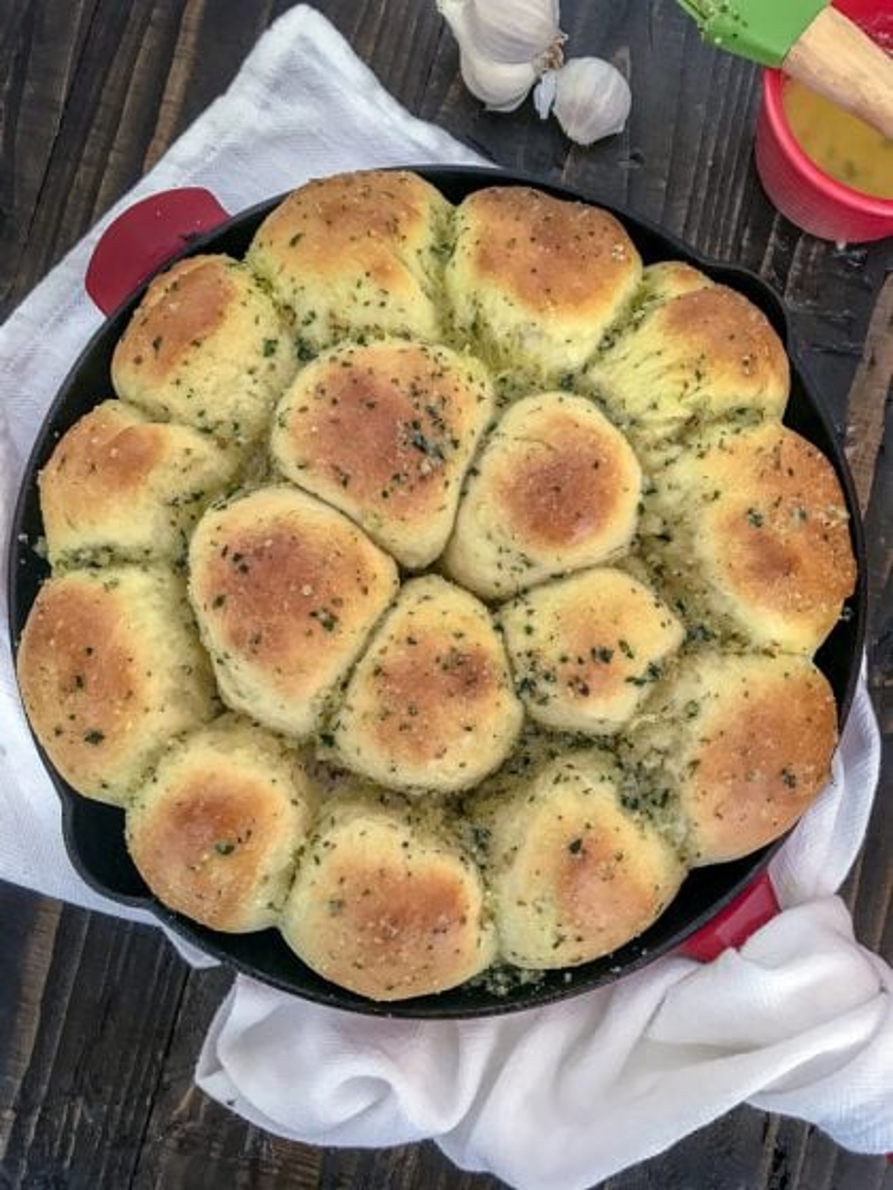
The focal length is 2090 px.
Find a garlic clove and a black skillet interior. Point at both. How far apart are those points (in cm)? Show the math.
Garlic clove: at (590, 98), depth ≈ 86.0 cm
Black skillet interior: at (271, 946), depth ≈ 75.8 cm
Offset in the image plane ≈ 35.4 cm
Depth offset = 86.0 − 75.8 = 10.2 cm
Straight-line distance = √(offset in the image plane² + depth offset²) = √(35.4² + 10.2²) = 36.8 cm
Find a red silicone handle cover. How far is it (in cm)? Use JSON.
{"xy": [147, 241], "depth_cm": 79.7}
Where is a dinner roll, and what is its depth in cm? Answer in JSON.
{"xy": [283, 602], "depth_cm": 68.1}
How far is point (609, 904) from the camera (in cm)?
70.1
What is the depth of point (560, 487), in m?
0.692
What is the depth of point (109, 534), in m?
0.713
